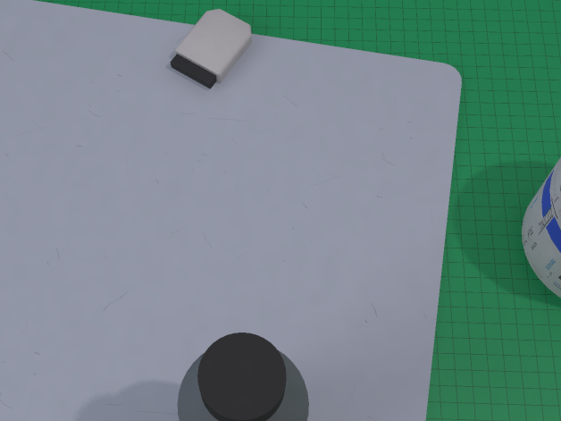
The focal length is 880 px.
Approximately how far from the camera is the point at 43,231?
470mm

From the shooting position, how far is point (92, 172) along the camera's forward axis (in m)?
0.485

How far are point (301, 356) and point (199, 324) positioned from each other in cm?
5.4

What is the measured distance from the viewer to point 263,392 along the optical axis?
294 millimetres

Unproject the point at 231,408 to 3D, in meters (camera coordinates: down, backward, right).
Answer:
(0.066, -0.291, -0.016)

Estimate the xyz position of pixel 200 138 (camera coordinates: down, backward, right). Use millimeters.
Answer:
(-40, -496, -45)

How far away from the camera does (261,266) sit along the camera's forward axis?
0.465 metres

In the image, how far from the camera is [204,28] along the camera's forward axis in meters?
0.515

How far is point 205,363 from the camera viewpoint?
29.7cm

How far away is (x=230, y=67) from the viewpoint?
512 millimetres

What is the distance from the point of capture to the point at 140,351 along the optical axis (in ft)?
1.455
